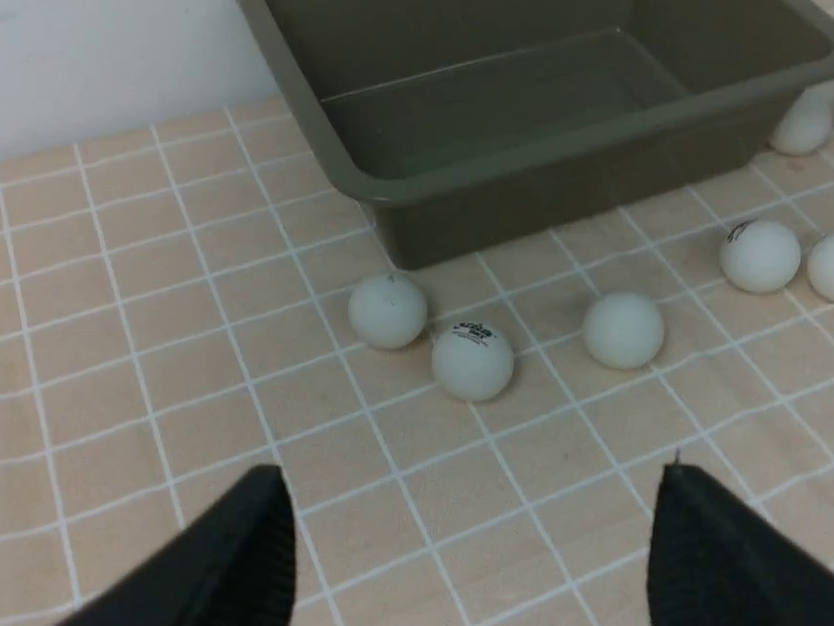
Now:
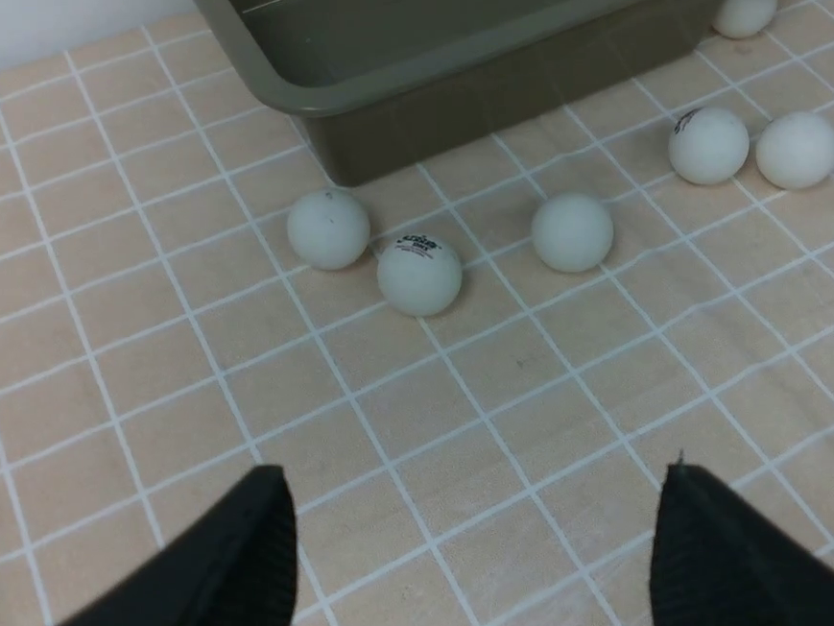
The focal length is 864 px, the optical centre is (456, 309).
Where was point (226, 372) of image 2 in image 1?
[279, 442]
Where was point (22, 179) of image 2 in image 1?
[101, 242]
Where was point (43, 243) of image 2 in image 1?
[116, 305]
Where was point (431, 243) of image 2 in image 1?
[486, 331]
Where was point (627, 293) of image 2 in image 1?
[674, 393]
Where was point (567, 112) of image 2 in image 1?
[622, 214]
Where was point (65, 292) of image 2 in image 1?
[133, 353]
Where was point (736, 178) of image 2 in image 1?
[787, 288]
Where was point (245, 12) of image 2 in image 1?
[324, 101]
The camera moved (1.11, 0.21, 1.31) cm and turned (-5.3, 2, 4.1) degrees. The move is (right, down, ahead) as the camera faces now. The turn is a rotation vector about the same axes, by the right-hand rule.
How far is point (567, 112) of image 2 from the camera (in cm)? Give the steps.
Same point in image 1: (622, 214)
Lens distortion: small
Corrected for the turn = (622, 214) rotated by (5.3, -2, -4.1) degrees = (583, 122)
Disparity in x = 583 − 567 = 16 px
Pixels from centre = 583 − 456 = 127 px
Depth = (focal length × move right − pixels from centre × move ahead) ÷ disparity = (864 × 1.11 − 127 × 1.31) ÷ 16 = (959.04 − 166.37) ÷ 16 = 792.67 ÷ 16 = 49.5 cm
